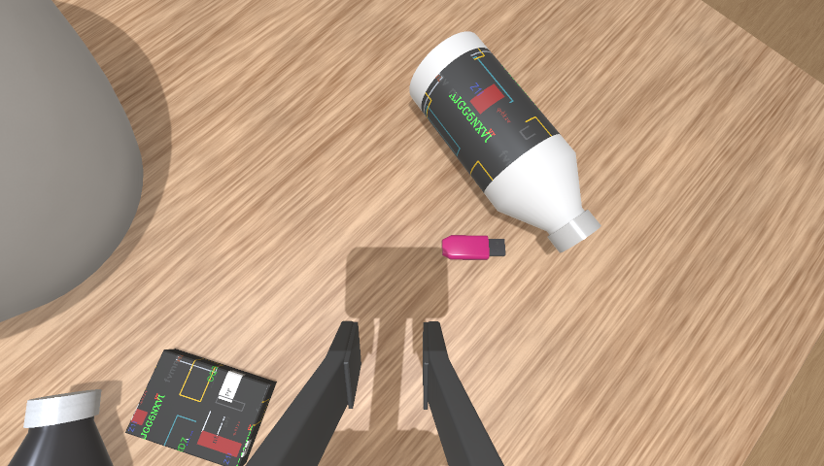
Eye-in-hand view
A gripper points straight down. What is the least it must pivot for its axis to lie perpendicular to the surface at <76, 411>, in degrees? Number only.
58

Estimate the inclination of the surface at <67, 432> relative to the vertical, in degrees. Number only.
37

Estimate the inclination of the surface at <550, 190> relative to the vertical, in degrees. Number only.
54

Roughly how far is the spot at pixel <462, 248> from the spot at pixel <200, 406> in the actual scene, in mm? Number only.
187

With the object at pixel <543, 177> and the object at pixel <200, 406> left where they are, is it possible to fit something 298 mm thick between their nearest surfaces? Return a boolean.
false

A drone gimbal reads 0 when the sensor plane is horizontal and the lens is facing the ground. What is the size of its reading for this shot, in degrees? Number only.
15

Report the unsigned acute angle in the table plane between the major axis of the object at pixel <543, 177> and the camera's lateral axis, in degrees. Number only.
56

